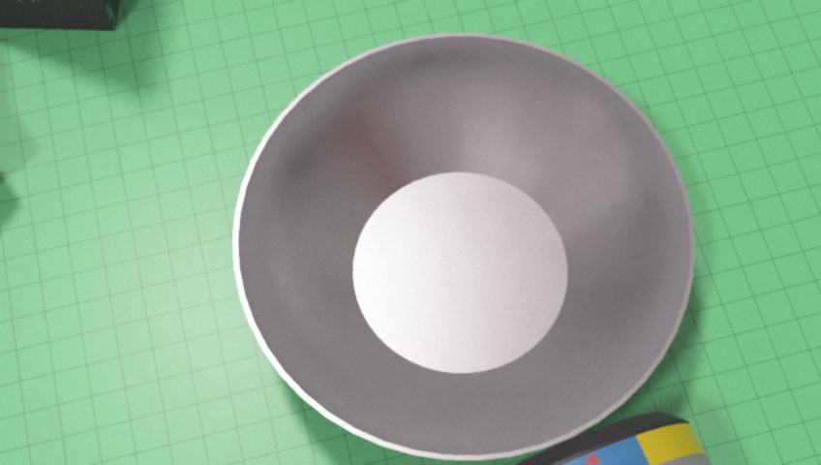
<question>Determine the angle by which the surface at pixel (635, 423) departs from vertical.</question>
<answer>38°</answer>
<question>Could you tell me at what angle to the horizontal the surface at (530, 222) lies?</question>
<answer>0°</answer>
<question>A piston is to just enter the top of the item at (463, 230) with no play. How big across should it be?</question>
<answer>120 mm</answer>
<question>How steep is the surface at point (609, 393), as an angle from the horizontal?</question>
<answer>55°</answer>
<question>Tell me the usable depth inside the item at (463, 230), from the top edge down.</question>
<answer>29 mm</answer>
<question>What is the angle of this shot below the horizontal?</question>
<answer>68°</answer>
